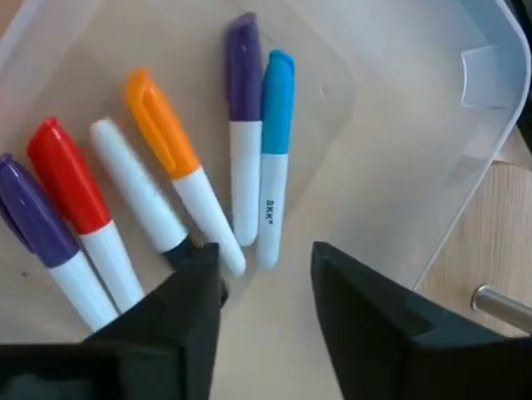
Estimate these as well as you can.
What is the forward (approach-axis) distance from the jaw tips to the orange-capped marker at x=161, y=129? 3.5 cm
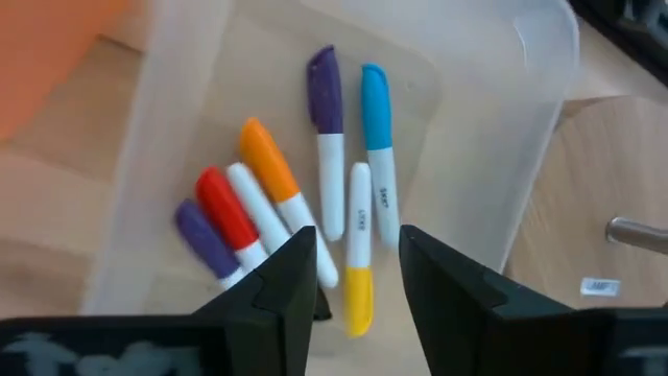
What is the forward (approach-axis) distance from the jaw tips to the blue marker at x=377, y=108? 6.5 cm
